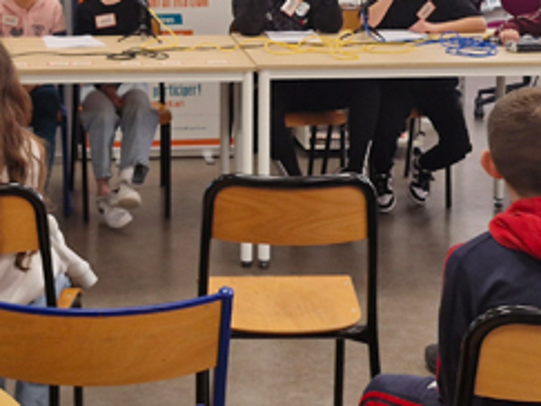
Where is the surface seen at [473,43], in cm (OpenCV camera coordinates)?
(77, -61, 537)

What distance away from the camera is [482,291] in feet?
7.52

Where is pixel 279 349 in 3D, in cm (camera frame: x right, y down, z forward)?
(2, 43, 412)

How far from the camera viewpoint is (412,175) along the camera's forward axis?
6063mm

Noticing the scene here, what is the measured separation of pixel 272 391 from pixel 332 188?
855 millimetres

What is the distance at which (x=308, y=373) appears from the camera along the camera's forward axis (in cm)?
392

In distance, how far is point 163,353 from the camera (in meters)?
2.25

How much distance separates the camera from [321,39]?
5.53m

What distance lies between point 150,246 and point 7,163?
2084 millimetres

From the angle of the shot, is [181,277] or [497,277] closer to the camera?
[497,277]

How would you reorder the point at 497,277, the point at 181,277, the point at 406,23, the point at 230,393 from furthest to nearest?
the point at 406,23
the point at 181,277
the point at 230,393
the point at 497,277

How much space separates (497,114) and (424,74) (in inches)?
94.0

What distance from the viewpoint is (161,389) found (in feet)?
12.4

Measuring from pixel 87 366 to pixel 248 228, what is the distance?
3.36 feet

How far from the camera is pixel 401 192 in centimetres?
616

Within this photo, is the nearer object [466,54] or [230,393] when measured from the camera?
[230,393]

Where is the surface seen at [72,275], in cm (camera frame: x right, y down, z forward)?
(-47, 17, 325)

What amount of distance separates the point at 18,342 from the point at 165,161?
3.41 meters

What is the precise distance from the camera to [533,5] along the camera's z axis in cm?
785

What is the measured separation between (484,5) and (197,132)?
15.4 ft

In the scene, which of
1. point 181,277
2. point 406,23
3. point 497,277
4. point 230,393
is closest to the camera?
point 497,277

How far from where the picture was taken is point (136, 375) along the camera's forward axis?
2.25m

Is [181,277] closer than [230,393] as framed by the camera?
No
